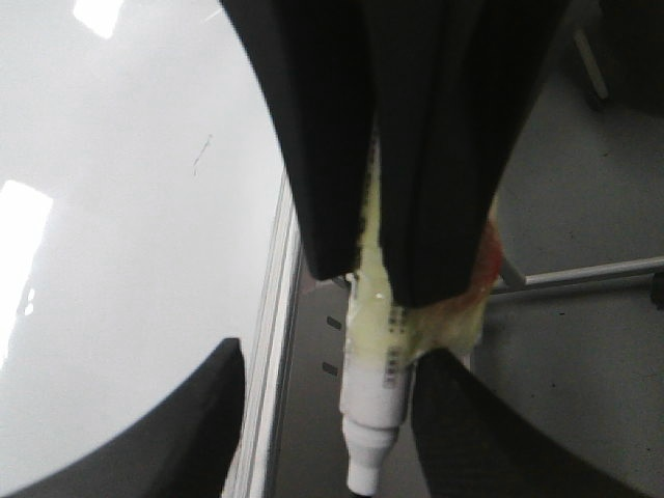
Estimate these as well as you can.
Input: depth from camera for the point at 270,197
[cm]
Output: approximately 35.7 centimeters
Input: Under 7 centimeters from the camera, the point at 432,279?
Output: no
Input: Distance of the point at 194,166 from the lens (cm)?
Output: approximately 35.9 centimeters
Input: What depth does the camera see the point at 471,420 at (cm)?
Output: approximately 8.0 centimeters
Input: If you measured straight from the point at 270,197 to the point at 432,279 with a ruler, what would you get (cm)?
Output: approximately 26.3 centimeters
